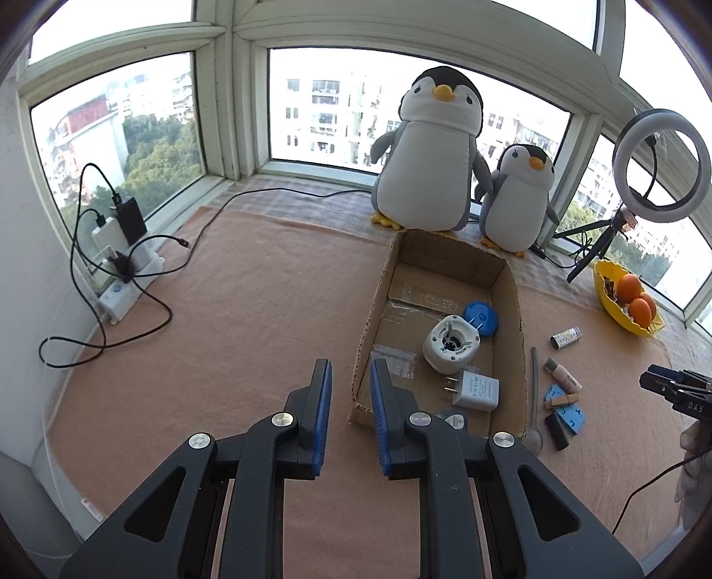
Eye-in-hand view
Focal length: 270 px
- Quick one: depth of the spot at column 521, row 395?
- 0.218 m
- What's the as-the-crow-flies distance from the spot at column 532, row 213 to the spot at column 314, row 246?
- 0.386 m
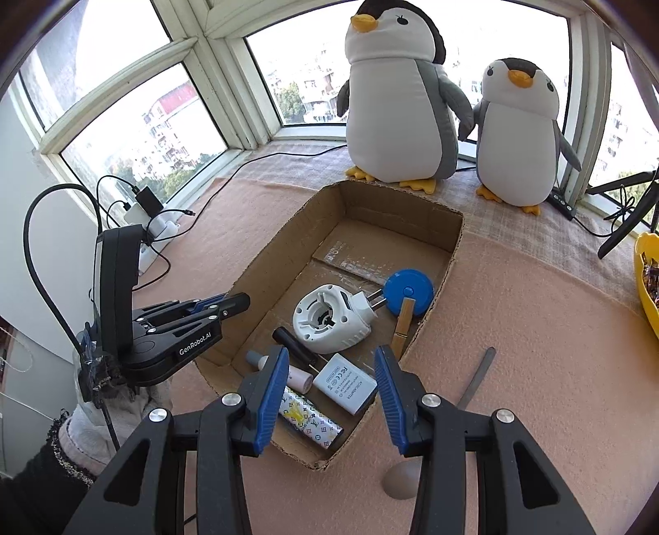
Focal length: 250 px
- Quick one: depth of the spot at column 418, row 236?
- 0.282 m
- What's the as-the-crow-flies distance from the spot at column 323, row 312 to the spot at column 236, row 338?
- 0.103 m
